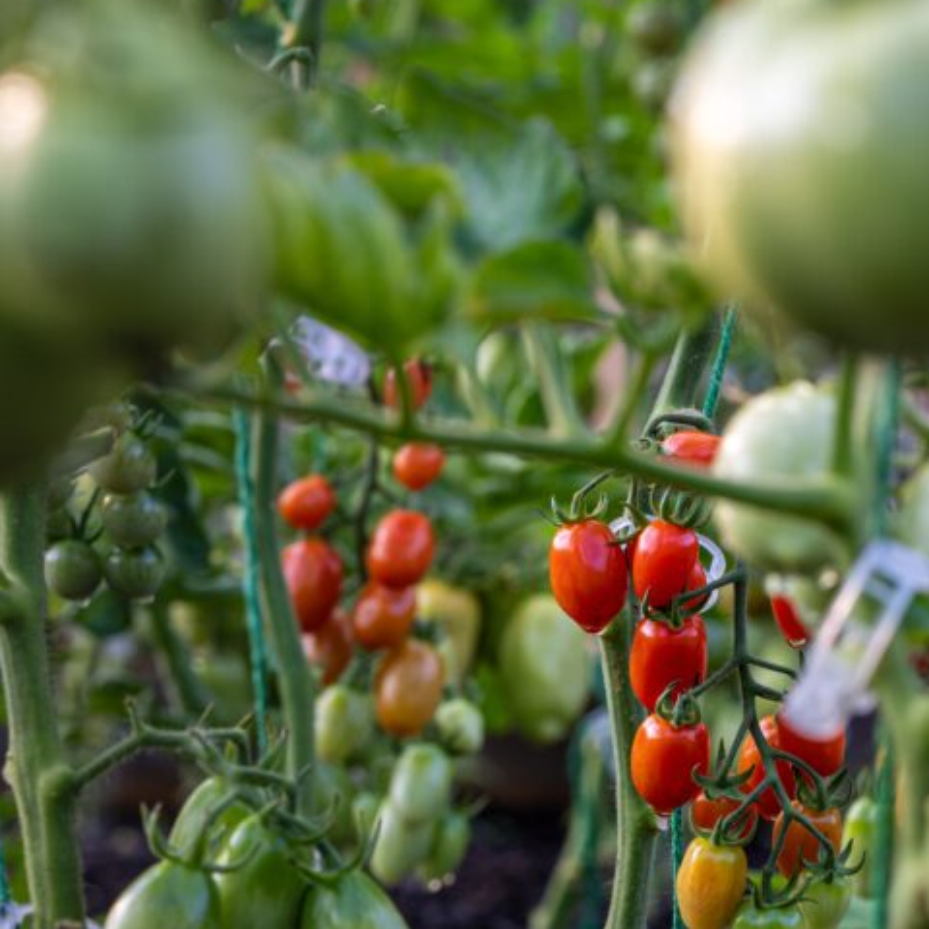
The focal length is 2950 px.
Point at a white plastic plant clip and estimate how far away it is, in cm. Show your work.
Location: (856, 637)
Edge pixels: (802, 734), (904, 544)
Size in pixels = sqrt((904 - 802)^2 + (734 - 544)^2) = 216 px
Actual size ≈ 4.2 cm
Distance from the camera = focal length * actual size / size in pixels = 2950 * 4.2 / 216 = 57.4 cm
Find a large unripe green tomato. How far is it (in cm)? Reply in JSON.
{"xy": [862, 151], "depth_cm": 50.1}
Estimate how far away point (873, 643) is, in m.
0.569
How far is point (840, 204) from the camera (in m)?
0.503
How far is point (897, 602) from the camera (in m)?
0.569
